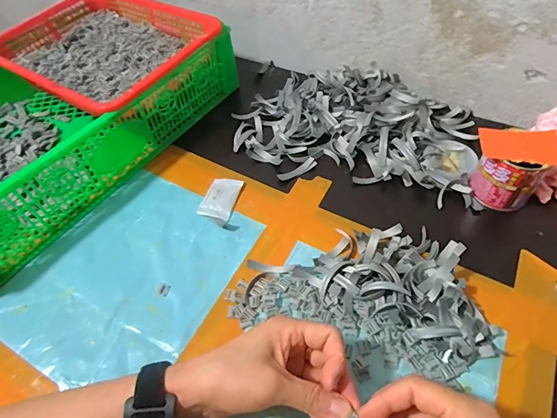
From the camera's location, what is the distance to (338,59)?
59.0 cm

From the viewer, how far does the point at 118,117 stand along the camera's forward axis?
450 mm

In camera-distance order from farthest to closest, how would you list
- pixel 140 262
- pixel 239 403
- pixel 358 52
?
pixel 358 52, pixel 140 262, pixel 239 403

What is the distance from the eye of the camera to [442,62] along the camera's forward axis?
1.696 ft

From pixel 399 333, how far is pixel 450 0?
405 millimetres

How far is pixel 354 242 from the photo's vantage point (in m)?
0.412

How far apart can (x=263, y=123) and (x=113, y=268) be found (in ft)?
0.958

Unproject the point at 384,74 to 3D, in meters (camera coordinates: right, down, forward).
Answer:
(0.151, -0.193, 0.529)

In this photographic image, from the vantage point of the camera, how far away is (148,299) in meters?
0.386

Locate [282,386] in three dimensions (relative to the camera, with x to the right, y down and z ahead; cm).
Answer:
(0.3, 12.5, 26.1)

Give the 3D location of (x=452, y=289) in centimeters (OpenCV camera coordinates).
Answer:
(16.2, 7.4, 34.4)

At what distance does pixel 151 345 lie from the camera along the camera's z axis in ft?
1.167

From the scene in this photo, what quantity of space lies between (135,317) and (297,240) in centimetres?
19.0

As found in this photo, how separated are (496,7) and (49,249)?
1.976 feet

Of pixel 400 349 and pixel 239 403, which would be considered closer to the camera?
pixel 239 403

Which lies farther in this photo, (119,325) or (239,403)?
(119,325)

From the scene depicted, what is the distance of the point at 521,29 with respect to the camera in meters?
0.442

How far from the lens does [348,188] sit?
477mm

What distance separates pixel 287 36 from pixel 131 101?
295mm

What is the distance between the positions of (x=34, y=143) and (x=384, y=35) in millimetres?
520

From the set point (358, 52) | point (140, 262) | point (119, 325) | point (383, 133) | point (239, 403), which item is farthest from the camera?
point (358, 52)

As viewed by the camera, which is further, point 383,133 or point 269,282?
point 383,133

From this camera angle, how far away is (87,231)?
0.450 meters
